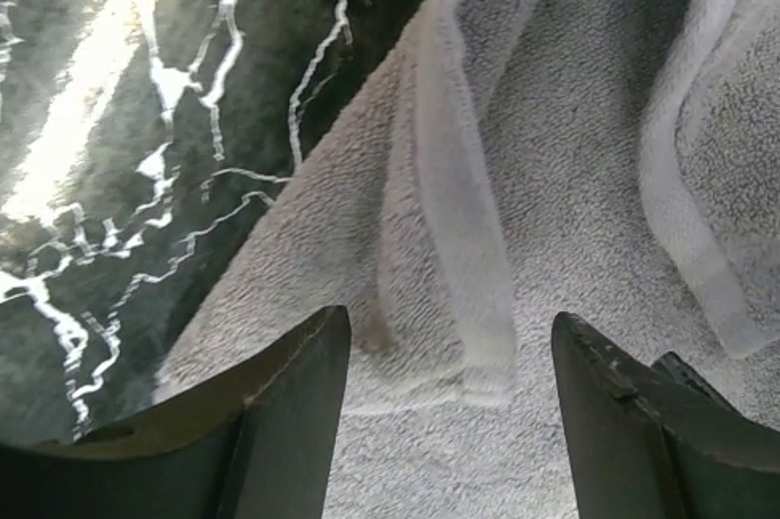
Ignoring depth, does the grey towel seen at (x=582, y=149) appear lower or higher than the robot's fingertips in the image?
Higher.
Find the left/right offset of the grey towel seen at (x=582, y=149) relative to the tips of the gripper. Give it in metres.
0.036 metres to the right.
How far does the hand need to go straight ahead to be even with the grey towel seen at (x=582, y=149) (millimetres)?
Roughly 50 millimetres.
